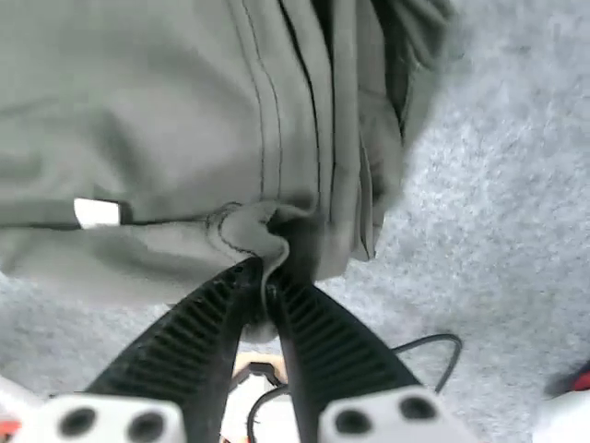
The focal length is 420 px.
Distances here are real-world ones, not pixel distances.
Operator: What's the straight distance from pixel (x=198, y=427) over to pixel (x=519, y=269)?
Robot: ~177 mm
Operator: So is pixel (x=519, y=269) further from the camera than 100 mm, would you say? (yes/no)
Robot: yes
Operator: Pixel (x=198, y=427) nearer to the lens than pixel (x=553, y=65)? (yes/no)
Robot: yes
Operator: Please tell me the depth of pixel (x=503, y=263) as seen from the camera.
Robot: ~200 mm
